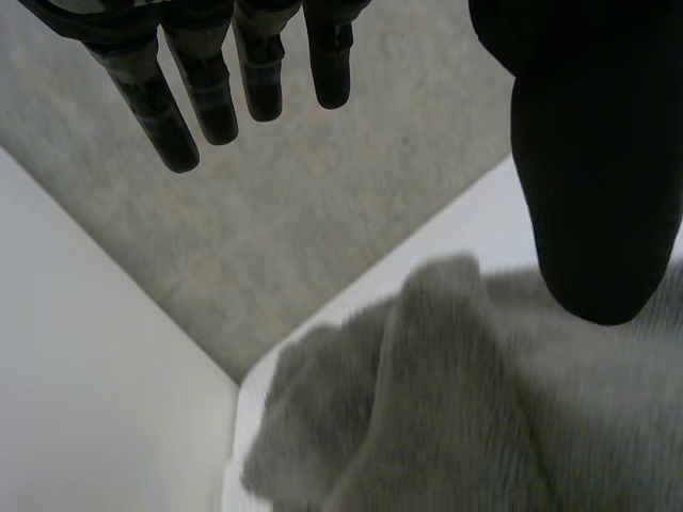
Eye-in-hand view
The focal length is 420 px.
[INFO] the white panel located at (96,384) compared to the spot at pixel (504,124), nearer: the white panel located at (96,384)
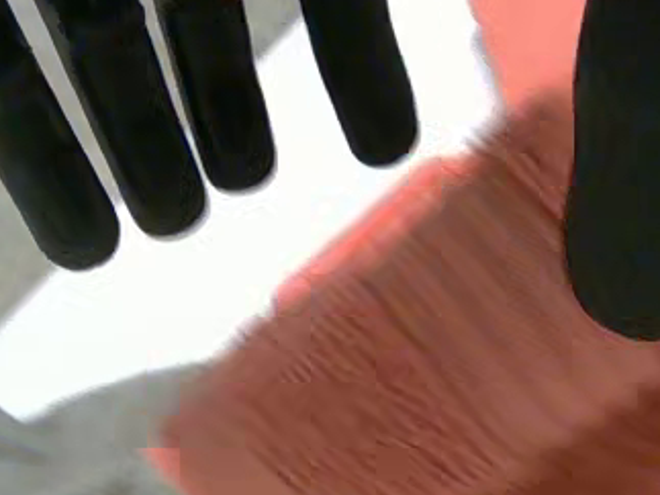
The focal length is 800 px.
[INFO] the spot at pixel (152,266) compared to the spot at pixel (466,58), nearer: the spot at pixel (466,58)
